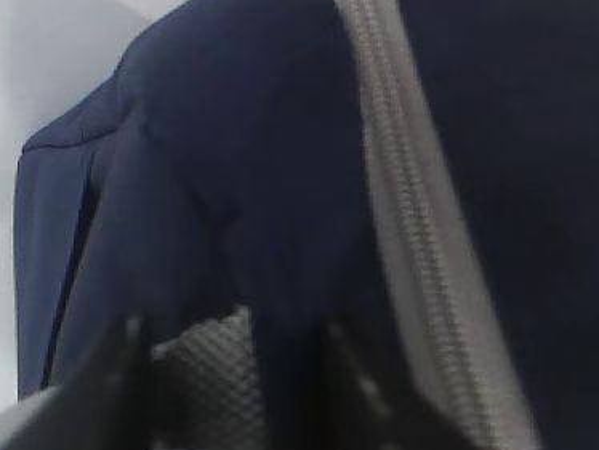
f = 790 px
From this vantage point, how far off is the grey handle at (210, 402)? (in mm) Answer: About 101mm from the camera.
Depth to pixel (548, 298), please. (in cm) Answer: I'd say 12cm.
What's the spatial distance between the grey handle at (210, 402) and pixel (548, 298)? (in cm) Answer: Close to 5cm.
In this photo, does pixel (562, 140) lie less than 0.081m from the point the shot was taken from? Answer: No.
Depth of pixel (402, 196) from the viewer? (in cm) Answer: Close to 11cm.
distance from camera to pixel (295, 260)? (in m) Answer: Looks like 0.11m.
